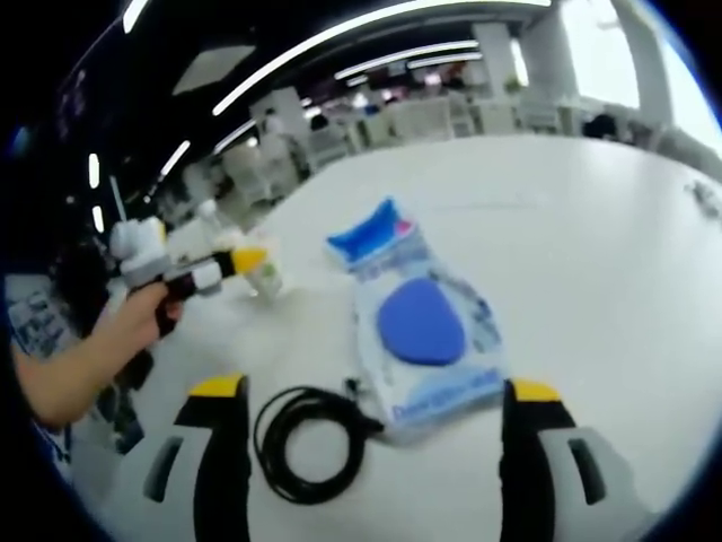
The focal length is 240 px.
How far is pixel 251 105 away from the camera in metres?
3.46

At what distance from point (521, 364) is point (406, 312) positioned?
123 millimetres

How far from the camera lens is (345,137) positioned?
9.555ft

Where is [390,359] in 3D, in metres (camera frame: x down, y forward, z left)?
(0.076, 0.208, -0.017)

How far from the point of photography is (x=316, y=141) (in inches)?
98.39

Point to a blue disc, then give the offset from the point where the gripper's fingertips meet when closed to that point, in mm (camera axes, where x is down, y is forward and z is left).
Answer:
(426, 339), offset (2, 79, -38)

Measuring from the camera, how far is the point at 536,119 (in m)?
1.87

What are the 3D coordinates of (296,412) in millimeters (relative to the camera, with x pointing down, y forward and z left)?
(126, 187, 70)

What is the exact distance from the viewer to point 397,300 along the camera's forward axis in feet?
0.83

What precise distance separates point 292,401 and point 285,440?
0.04 meters

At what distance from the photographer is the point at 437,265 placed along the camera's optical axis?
0.904 feet

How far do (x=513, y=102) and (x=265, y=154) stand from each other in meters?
3.20

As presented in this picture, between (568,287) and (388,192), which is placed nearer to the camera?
(568,287)

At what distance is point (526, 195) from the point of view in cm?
34.9

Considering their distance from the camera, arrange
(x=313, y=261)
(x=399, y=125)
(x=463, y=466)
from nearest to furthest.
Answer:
1. (x=463, y=466)
2. (x=313, y=261)
3. (x=399, y=125)

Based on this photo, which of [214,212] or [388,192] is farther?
[388,192]

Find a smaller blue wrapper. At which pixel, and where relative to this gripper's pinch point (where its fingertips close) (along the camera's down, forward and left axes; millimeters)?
(370,237), offset (-113, 236, 13)

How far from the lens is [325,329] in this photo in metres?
0.27

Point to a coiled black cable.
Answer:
(305,440)

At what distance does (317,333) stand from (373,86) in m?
3.44
